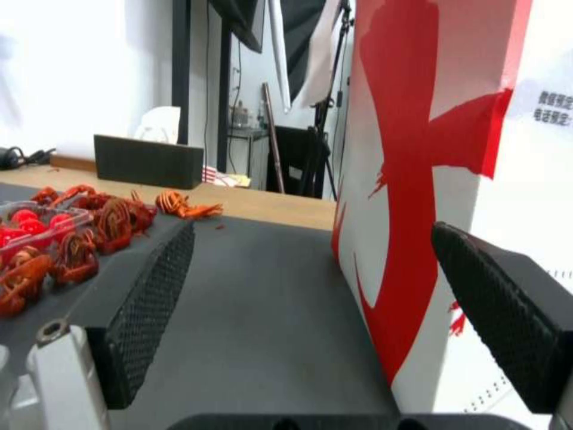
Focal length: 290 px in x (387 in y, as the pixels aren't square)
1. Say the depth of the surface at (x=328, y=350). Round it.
25 centimetres
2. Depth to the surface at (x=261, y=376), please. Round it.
22 centimetres
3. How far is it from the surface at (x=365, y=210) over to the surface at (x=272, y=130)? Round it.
247 centimetres
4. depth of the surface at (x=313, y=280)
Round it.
36 centimetres
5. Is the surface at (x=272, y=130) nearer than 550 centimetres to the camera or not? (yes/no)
Yes
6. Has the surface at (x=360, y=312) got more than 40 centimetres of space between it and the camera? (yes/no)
No
